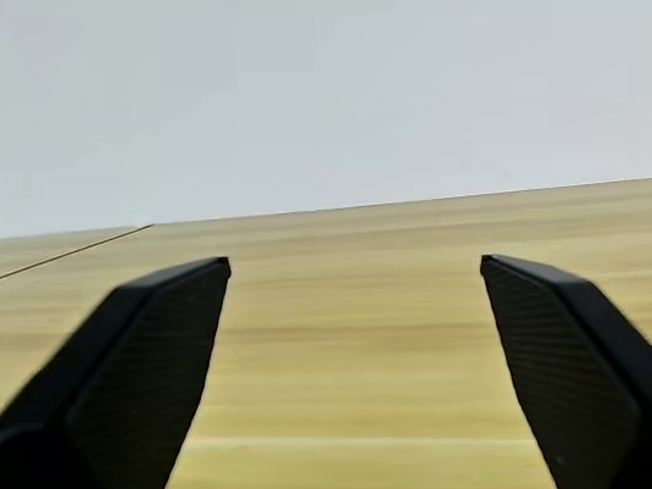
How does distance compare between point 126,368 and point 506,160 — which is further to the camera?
point 506,160

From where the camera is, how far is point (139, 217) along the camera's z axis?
0.711 meters

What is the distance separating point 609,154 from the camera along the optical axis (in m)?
0.592

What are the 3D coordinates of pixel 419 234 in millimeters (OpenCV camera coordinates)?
(134, -14, 525)

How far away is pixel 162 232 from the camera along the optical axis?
67.6 cm

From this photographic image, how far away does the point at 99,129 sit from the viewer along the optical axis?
0.663 meters

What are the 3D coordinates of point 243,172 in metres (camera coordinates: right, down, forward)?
(-0.150, -0.130, 0.670)

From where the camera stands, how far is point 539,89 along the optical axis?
0.579 m

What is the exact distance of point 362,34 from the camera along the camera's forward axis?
0.579 meters

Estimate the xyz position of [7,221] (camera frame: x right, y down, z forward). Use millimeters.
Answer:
(-627, -45, 724)

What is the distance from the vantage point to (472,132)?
0.609 metres

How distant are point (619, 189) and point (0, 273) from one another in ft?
3.128

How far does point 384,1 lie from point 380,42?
53 mm

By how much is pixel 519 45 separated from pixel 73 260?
77.3 centimetres

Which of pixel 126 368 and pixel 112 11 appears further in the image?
pixel 112 11

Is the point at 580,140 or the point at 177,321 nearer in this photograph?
the point at 177,321

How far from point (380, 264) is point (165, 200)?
469mm

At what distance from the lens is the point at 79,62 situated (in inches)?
24.65

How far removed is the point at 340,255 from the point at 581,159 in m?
0.439

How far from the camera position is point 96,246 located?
65.5cm

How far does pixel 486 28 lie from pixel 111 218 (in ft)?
2.391
